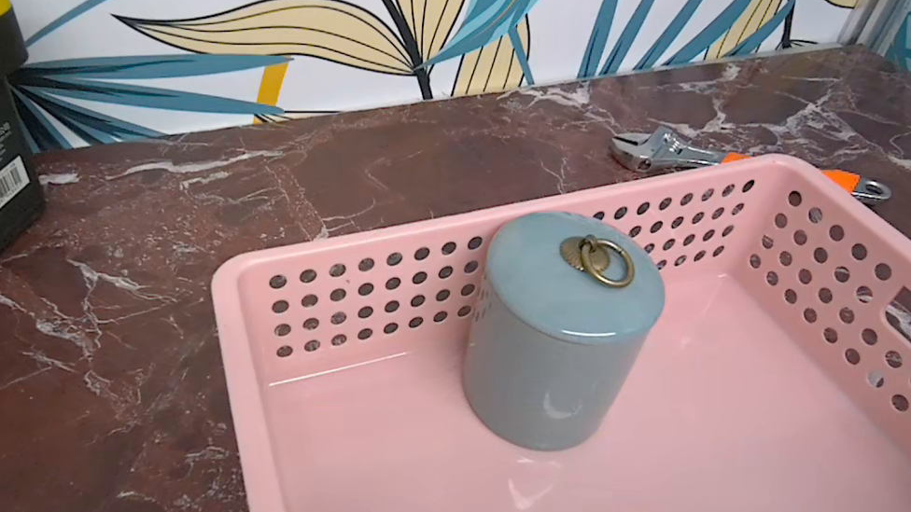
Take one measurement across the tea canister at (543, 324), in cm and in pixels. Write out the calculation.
True size ≈ 7.3 cm
Edges: (481, 291), (629, 371)
Size in the image = √((629 − 481)² + (371 − 291)²) = 168 px
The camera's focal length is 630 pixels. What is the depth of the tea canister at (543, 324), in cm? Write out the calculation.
Depth = focal length × true size / size in the image = 630 × 7.3 / 168 = 27.4 cm
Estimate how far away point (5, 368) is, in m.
0.34
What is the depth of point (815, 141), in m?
0.54
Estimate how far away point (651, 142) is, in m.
0.51
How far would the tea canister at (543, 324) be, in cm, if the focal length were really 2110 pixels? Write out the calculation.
Depth = focal length × true size / size in the image = 2110 × 7.3 / 168 = 91.7 cm
